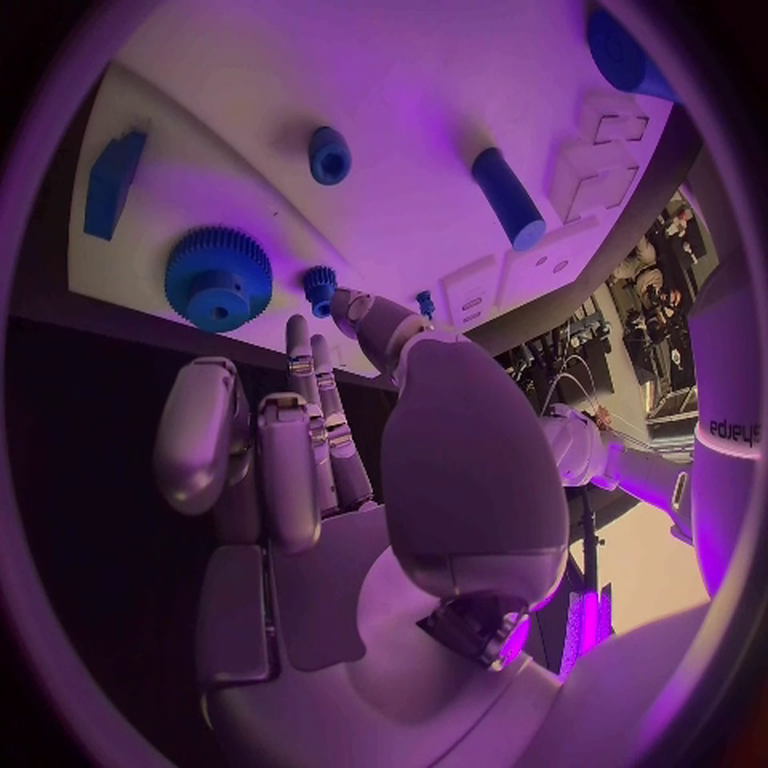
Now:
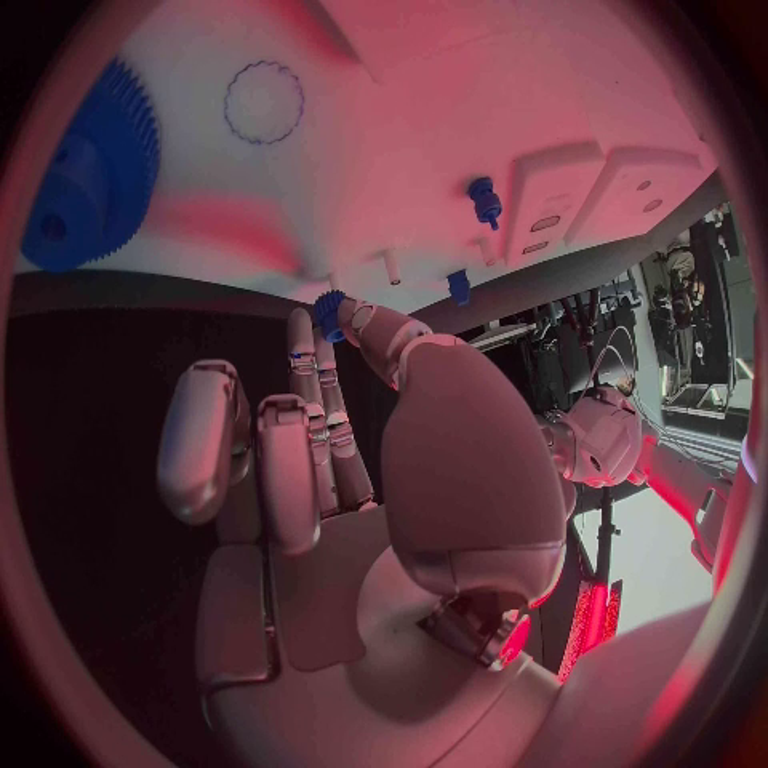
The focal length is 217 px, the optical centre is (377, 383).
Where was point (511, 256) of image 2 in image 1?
[456, 325]
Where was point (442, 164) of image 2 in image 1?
[399, 291]
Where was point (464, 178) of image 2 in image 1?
[412, 294]
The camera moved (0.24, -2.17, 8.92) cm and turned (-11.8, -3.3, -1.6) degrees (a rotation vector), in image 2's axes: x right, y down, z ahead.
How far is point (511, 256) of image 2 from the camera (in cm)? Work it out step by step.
Match in image 1: (456, 325)
Lens distortion: too large to triangulate
Depth by eye ≈ 15.9 cm
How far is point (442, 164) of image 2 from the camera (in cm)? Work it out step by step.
Match in image 1: (399, 291)
Lens distortion: too large to triangulate
Depth by eye ≈ 7.5 cm
